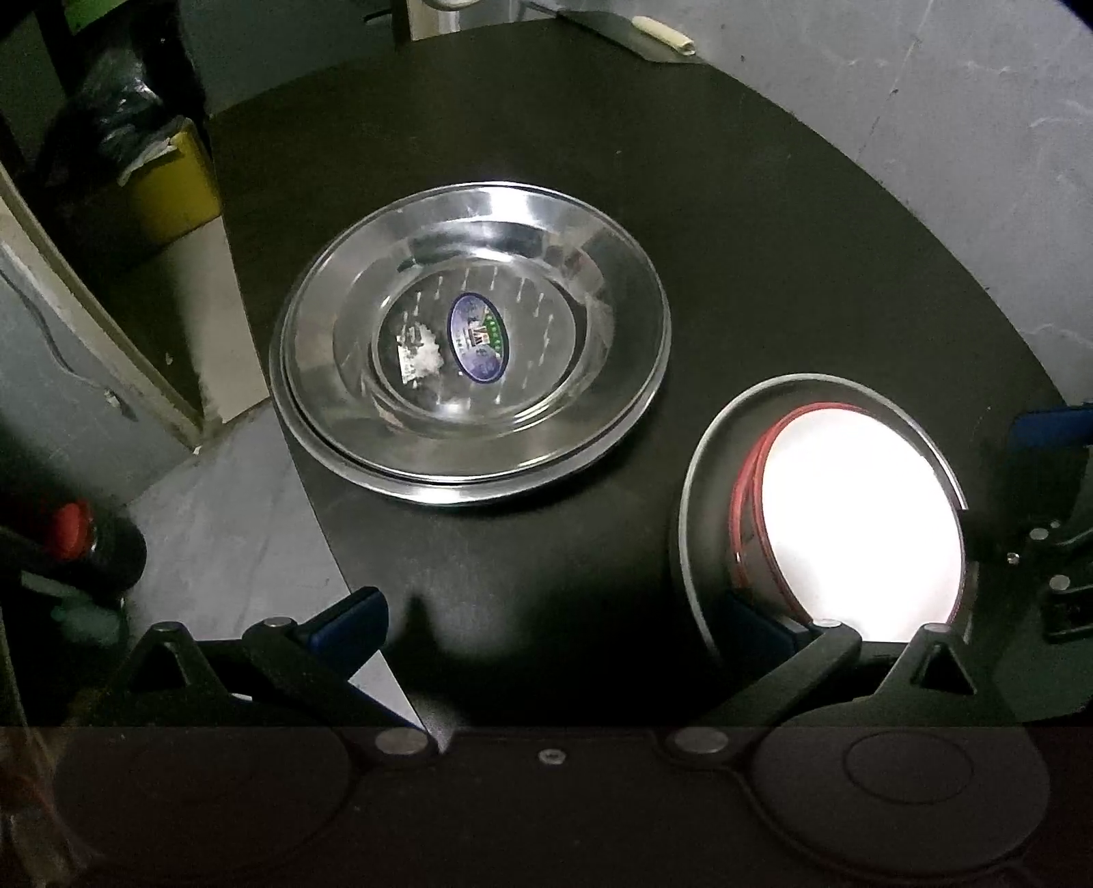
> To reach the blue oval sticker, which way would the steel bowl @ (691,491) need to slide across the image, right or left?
left
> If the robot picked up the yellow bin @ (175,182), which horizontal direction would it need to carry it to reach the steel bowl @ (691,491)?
right
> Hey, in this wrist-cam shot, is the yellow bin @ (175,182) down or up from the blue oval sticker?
up
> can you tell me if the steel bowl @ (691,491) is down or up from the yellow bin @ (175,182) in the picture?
down
